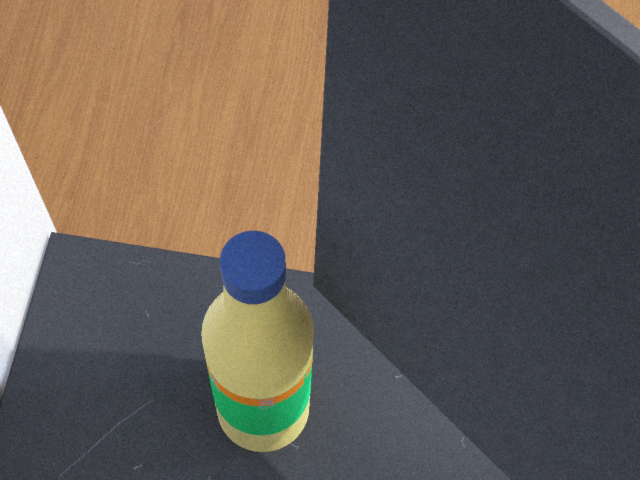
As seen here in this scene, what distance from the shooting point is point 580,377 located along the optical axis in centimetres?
39.9

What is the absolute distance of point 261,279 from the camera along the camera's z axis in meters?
0.484

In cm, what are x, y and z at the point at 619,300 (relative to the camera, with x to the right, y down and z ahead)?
(9.5, 1.9, 34.1)

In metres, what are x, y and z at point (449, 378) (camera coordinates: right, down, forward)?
(0.062, 0.066, 0.510)

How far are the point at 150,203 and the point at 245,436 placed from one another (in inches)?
32.37

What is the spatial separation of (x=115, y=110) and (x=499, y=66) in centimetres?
124.8

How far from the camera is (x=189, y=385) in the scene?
0.702 meters

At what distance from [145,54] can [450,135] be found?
1.245m

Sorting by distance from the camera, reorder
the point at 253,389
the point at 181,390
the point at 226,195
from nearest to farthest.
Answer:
the point at 253,389
the point at 181,390
the point at 226,195

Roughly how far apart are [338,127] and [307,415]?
30.8cm

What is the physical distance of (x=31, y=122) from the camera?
4.884ft

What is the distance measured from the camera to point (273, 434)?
650 mm

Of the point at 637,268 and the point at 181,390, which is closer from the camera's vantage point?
the point at 637,268

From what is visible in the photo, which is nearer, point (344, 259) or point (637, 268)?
point (637, 268)

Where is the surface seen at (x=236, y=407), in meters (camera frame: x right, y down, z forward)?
(-0.047, 0.094, 0.604)

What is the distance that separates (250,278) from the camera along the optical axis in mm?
484

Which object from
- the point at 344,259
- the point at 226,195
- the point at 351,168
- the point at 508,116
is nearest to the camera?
the point at 508,116

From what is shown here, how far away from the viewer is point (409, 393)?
0.703 metres

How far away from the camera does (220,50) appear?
5.082 ft

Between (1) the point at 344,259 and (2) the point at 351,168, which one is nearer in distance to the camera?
(2) the point at 351,168

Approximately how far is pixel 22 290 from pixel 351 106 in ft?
1.278

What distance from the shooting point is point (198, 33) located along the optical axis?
156.1 cm

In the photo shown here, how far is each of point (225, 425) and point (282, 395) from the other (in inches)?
3.66
